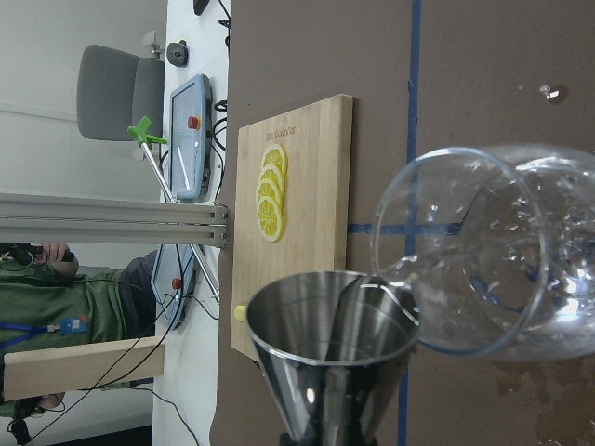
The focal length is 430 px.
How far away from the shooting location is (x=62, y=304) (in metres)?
1.452

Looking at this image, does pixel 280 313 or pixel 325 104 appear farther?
pixel 325 104

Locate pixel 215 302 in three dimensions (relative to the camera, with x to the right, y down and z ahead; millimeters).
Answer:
(-187, 174, 979)

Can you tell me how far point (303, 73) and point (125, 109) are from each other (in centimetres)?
181.8

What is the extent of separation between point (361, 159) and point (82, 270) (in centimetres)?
150.5

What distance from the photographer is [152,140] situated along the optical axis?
1.255m

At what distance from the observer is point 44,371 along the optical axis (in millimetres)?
1102

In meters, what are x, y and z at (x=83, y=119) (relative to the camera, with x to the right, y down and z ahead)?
(-0.995, -0.492, 2.001)

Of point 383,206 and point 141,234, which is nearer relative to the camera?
point 383,206

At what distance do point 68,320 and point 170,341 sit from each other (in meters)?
0.455

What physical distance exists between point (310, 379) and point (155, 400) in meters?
1.338

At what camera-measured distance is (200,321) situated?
3.432 ft

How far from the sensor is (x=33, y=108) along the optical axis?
7.188ft

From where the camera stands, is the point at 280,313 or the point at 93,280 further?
the point at 93,280

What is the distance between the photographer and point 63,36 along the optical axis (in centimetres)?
226.5

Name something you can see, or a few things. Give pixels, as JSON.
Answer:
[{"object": "jigger", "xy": [331, 354]}]

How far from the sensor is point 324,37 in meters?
0.506

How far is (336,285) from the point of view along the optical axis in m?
0.200
